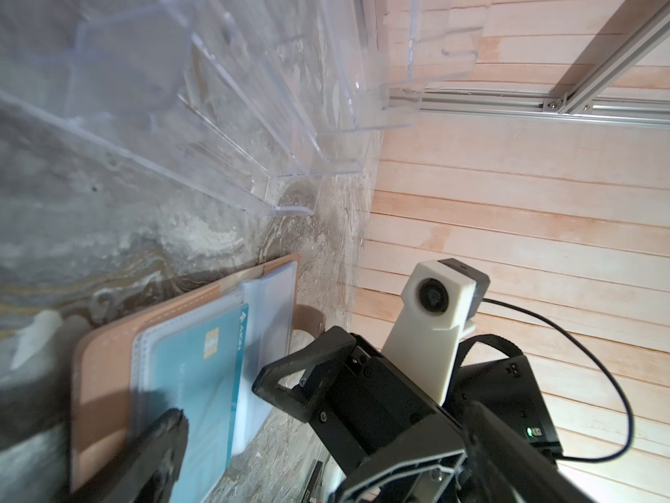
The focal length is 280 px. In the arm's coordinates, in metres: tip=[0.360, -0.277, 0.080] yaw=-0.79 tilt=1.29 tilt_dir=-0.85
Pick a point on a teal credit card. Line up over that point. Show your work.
Teal credit card: at (195, 359)
Spot straight below the gripper: (191, 378)
Offset right in the image: about 0.005 m
Offset up in the image: about 0.005 m
Image right, in the arm's axes = (cos(yaw), sin(yaw)) = (cos(-0.79), sin(-0.79)) = (0.704, -0.710)
Image up, in the arm's axes = (-sin(yaw), cos(yaw)) = (0.710, 0.704)
Move = offset right * image right + offset up * image up = 0.005 * (0.704, -0.710) + 0.005 * (0.710, 0.704) = (0.007, 0.000) m
Target = tip + move = (0.360, -0.277) + (0.007, 0.000) = (0.367, -0.277) m
Distance to move = sqrt(0.007^2 + 0.000^2) = 0.007 m
Lined up before the move (within 0.02 m)? 0.007 < 0.02, so yes
